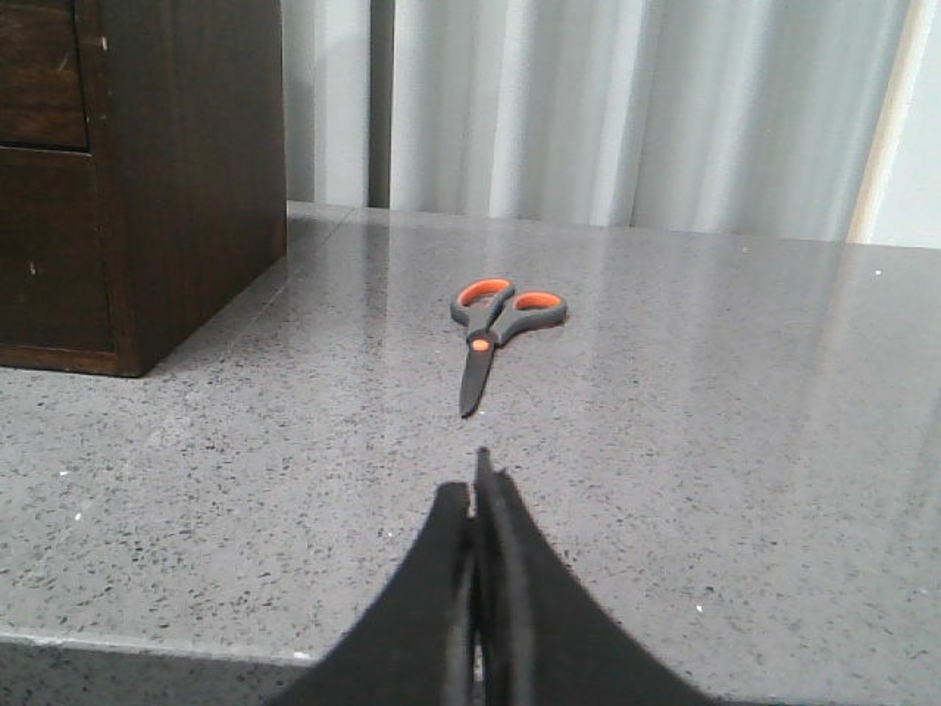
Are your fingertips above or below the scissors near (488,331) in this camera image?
below
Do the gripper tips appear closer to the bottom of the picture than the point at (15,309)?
yes
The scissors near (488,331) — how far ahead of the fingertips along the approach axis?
about 332 millimeters
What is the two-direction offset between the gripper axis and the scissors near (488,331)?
right: 9 millimeters; down: 87 millimeters
